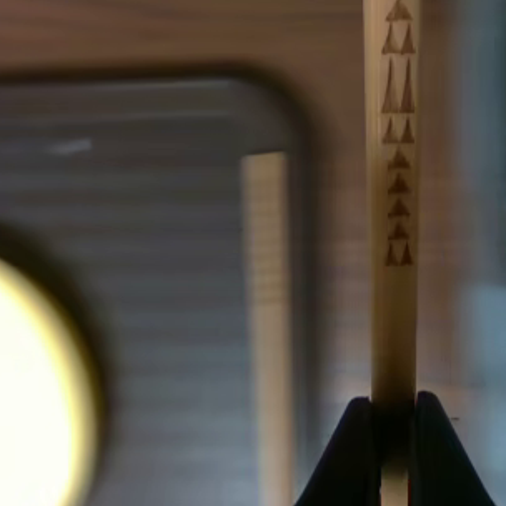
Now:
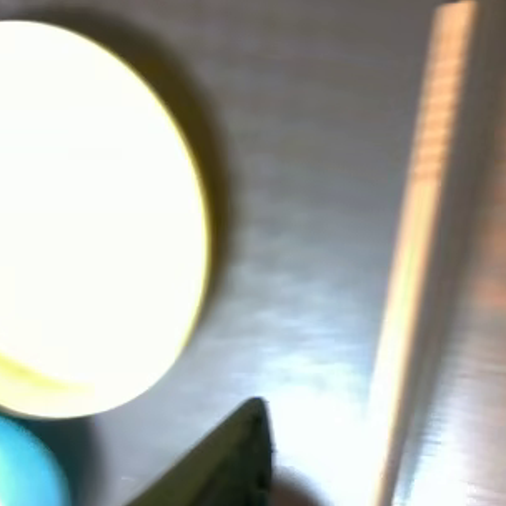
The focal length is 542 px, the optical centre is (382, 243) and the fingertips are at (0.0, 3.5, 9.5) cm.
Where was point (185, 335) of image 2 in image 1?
[80, 489]
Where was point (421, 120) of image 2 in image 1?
[252, 253]
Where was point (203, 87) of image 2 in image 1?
[68, 262]
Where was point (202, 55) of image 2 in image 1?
[62, 235]
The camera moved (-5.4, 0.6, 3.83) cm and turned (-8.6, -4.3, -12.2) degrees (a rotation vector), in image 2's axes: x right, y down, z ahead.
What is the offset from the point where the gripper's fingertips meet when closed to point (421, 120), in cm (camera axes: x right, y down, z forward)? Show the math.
In image 1: (252, 253)
Lens distortion: small
With the camera's turn undone = (252, 253) rotated by (8.6, 4.3, 12.2) degrees = (302, 149)
Disparity in x = 302 - 421 = -119 px
Pixels from centre = 302 - 382 = -80 px
Depth = (focal length * move right - pixels from centre * move ahead) / disparity = (542 * (-5.4) - (-80) * 3.83) / (-119) = (-2926.8 - (-306.4)) / (-119) = -2620.4 / (-119) = 22.0 cm
Right of the camera = (x - centre x) * depth / focal length = (421 - 382) * 22.0 / 542 = 1.6 cm
Down from the camera = (y - centre y) * depth / focal length = (120 - 243) * 22.0 / 542 = -5.0 cm
Offset = (right, down, depth) - fingertips = (1.6, -5.0, 22.0) - (0.0, 3.5, 9.5) = (1.6, -8.5, 12.5) cm
Is that point where the fingertips would close? no
